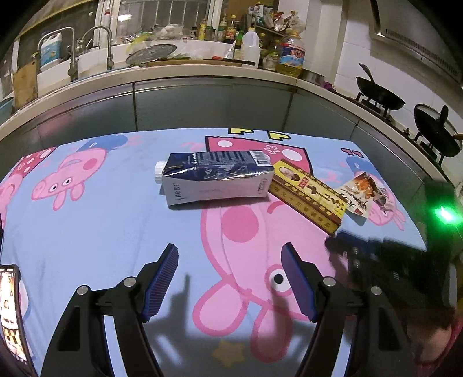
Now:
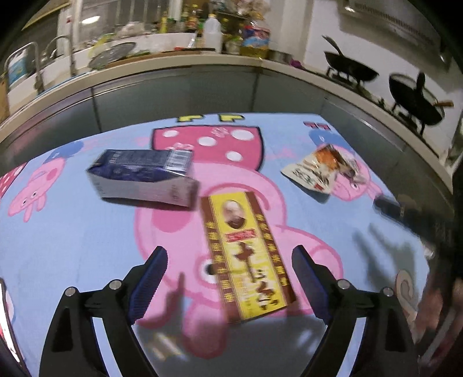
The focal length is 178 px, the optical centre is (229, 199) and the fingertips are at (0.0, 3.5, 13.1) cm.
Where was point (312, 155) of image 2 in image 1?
[352, 181]
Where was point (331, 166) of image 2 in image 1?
[367, 193]
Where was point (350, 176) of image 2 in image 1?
[381, 203]
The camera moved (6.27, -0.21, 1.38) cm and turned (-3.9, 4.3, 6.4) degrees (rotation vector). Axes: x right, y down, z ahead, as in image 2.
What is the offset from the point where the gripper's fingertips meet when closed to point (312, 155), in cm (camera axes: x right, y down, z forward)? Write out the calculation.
In image 1: (352, 181)
Lens distortion: too large to triangulate
Depth ~ 27.4 cm
Right of the camera ~ 14.1 cm
Down from the camera ~ -7.5 cm
Offset = (right, down, depth) - fingertips = (14.1, -7.5, 27.4) - (0.0, 3.5, 13.1) = (14.1, -11.0, 14.3) cm
Is that point where the fingertips would close? no
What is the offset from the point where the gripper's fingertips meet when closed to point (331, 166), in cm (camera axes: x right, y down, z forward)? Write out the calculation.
In image 1: (367, 193)
Lens distortion: too large to triangulate
Depth ~ 25.4 cm
Right of the camera ~ 16.7 cm
Down from the camera ~ -5.4 cm
Offset = (right, down, depth) - fingertips = (16.7, -5.4, 25.4) - (0.0, 3.5, 13.1) = (16.7, -8.9, 12.3) cm
Is that point where the fingertips would close? no
